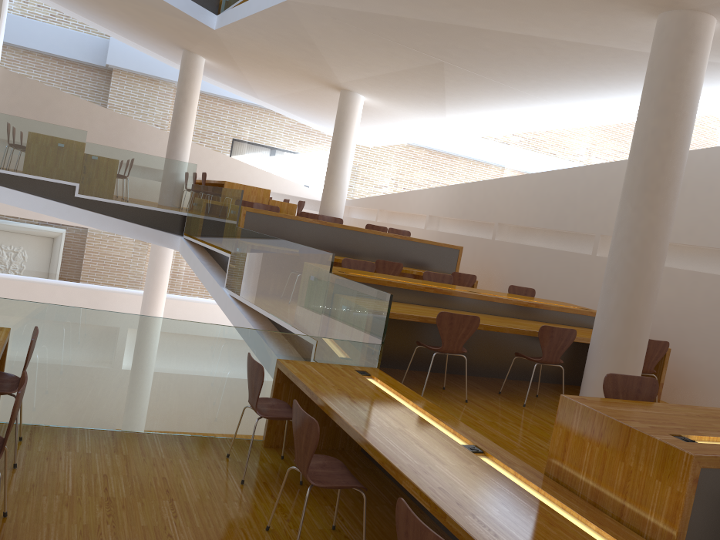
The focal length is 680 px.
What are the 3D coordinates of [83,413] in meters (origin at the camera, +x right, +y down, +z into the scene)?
(-1.76, 0.91, 4.36)

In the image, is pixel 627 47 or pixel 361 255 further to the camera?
pixel 361 255

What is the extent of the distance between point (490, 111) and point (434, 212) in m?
2.40

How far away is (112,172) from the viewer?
10.1 meters

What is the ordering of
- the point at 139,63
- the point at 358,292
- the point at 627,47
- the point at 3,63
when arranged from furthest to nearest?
the point at 139,63
the point at 3,63
the point at 627,47
the point at 358,292

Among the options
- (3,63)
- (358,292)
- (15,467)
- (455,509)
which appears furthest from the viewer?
(3,63)

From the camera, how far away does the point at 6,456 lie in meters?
3.03

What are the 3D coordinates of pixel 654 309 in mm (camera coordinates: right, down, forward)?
(2307, 309, 5334)

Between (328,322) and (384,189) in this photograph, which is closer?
(328,322)

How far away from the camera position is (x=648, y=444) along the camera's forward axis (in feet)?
8.77

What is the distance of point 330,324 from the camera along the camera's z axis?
5.72 metres

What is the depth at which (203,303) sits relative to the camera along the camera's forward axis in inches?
608

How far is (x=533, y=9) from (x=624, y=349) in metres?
3.01

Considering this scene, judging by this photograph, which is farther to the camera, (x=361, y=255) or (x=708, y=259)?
(x=361, y=255)

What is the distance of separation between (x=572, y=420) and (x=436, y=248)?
255 inches

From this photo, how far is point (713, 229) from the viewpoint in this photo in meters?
6.80

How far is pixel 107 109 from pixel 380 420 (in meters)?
12.5

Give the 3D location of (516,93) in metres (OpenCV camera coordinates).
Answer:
(2.04, -2.31, 8.94)

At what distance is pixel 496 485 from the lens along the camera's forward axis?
2.90 metres

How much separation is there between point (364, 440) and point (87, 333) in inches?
82.0

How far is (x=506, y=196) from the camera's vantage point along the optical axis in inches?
399

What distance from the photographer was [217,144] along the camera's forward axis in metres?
15.3

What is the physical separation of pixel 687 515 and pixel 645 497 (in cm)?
17
